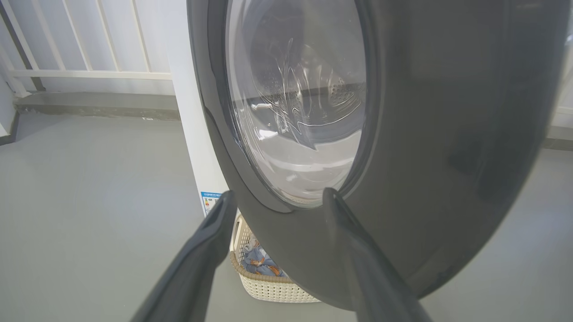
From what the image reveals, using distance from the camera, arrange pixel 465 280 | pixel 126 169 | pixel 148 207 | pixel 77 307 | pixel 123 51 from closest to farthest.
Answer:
pixel 77 307, pixel 465 280, pixel 148 207, pixel 126 169, pixel 123 51

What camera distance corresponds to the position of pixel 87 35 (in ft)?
3.493

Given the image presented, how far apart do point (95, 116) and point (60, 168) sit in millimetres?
541

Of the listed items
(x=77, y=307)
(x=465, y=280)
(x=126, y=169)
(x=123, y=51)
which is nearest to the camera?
(x=77, y=307)

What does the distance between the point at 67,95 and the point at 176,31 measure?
4.598ft

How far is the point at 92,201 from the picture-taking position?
73.0cm

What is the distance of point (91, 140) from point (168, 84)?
0.493 m

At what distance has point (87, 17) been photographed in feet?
3.350

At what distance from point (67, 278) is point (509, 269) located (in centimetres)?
114.3

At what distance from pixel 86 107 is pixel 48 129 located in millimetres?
222

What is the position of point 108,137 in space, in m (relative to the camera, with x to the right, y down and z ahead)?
(-0.876, -0.098, 1.094)

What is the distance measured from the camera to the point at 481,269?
1.884 feet

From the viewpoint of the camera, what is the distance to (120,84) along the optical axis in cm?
128.2

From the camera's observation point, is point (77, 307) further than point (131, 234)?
No

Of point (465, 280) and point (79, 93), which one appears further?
point (79, 93)

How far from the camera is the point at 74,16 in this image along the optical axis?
101.3 cm

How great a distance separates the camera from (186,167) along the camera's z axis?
2.983 feet

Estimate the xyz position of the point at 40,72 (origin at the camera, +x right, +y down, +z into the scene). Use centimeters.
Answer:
(-134.1, -47.2, 115.2)

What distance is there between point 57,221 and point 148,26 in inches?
36.69

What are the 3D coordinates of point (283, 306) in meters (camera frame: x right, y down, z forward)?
(-0.001, 0.330, 0.488)

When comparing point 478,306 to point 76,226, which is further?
point 76,226

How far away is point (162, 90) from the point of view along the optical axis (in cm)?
131.4

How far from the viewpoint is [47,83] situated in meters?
1.256
